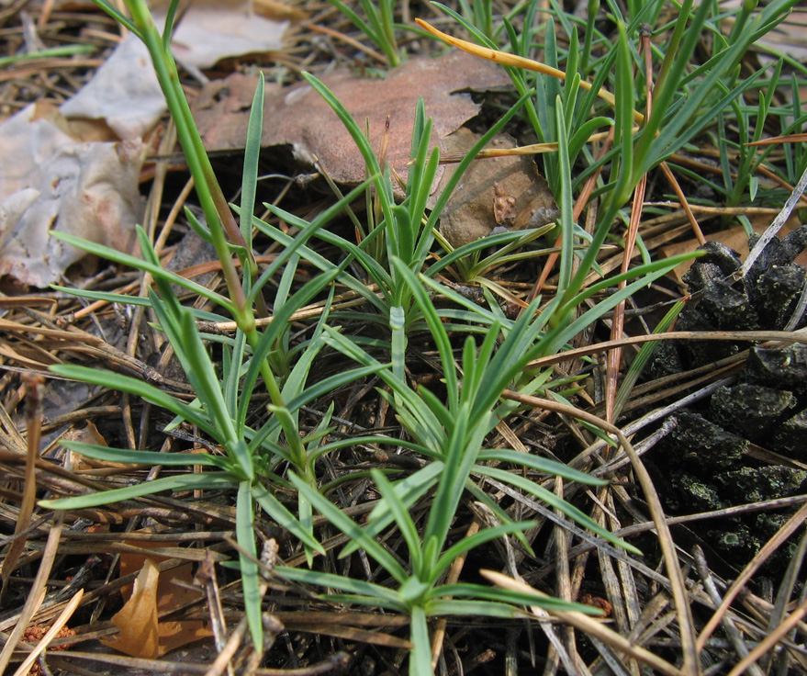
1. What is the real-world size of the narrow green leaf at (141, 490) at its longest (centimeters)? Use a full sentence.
In real life, the narrow green leaf at (141, 490) is about 2.6 centimeters long.
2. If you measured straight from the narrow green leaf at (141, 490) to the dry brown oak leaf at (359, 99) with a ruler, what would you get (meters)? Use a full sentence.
Measured point to point, the narrow green leaf at (141, 490) and the dry brown oak leaf at (359, 99) are 0.091 meters apart.
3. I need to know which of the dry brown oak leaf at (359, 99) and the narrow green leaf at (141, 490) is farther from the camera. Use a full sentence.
Between the dry brown oak leaf at (359, 99) and the narrow green leaf at (141, 490), the greater distance from the camera belongs to the dry brown oak leaf.
